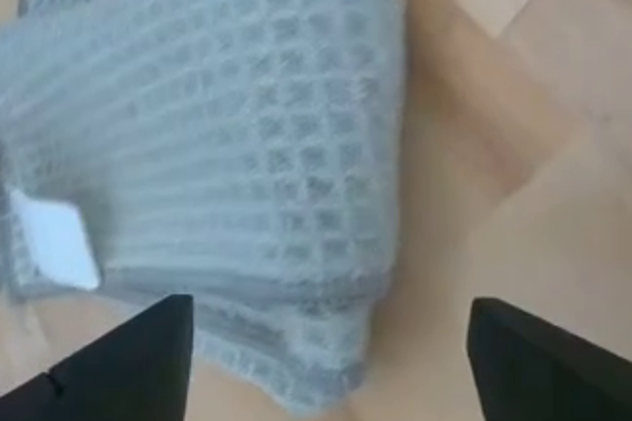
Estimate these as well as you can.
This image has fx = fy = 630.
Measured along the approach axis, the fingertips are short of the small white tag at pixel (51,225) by 11 centimeters.
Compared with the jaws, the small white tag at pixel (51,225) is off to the left.
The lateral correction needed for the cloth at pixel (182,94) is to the left.
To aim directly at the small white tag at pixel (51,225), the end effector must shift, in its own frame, down.
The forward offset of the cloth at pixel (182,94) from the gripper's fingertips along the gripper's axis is 7 centimeters.
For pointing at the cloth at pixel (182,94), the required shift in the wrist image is up.
